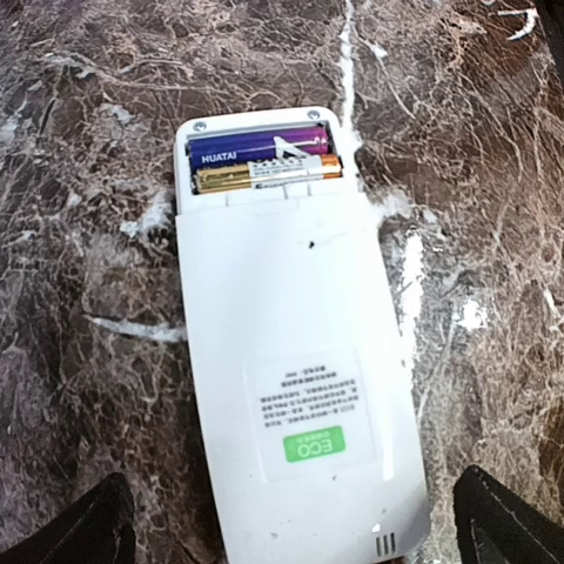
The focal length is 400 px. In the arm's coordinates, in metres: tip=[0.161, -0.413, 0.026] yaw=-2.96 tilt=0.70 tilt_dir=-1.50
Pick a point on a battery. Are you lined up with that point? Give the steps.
Battery: pixel (270, 173)
Going straight down, the gripper lands at: (296, 497)
Gap right in the picture ~ -0.006 m
Gap up in the picture ~ 0.088 m
Picture right, in the arm's axes = (cos(yaw), sin(yaw)) = (cos(-2.96), sin(-2.96)) = (-0.984, -0.181)
Picture up, in the arm's axes = (-sin(yaw), cos(yaw)) = (0.181, -0.984)
Move = gap right * picture right + gap up * picture up = -0.006 * (-0.984, -0.181) + 0.088 * (0.181, -0.984) = (0.022, -0.086) m
New position = tip + move = (0.161, -0.413) + (0.022, -0.086) = (0.183, -0.499) m
Length of the move = sqrt(0.022**2 + (-0.086)**2) = 0.089 m
Lined up (within 0.02 m)? 0.089 >= 0.02, so no
